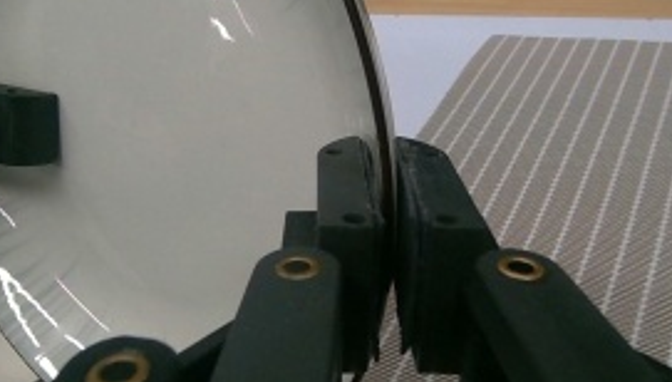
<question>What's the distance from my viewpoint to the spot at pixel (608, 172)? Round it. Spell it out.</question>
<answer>Twenty-seven centimetres</answer>
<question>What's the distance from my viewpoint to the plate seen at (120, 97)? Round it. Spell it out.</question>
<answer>Sixteen centimetres</answer>
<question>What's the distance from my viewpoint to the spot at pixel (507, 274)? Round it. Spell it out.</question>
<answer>Seven centimetres</answer>
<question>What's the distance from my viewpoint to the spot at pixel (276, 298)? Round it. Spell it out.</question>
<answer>Seven centimetres</answer>
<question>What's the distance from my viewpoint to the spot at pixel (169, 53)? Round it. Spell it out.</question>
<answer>Fifteen centimetres</answer>
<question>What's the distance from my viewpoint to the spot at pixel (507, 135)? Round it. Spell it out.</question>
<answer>Thirty-one centimetres</answer>
